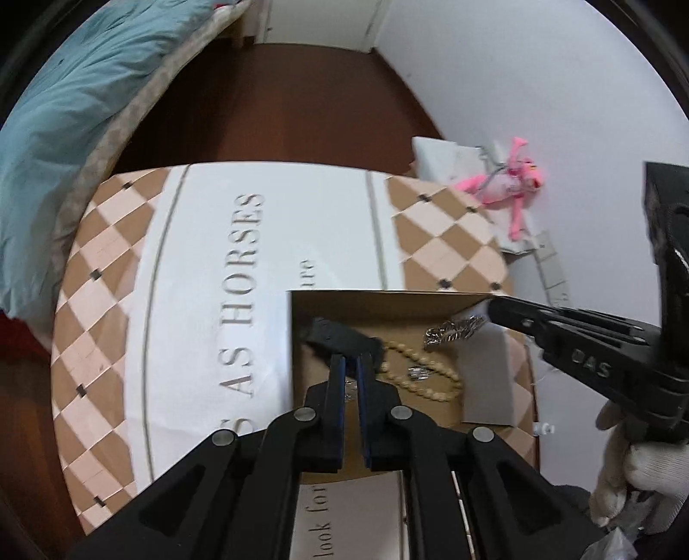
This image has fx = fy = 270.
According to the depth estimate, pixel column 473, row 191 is 721 mm from the camera.
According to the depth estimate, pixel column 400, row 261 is 276 mm from the camera.
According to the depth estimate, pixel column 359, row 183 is 301 mm from the camera.
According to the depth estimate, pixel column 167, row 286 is 204 mm from the camera.
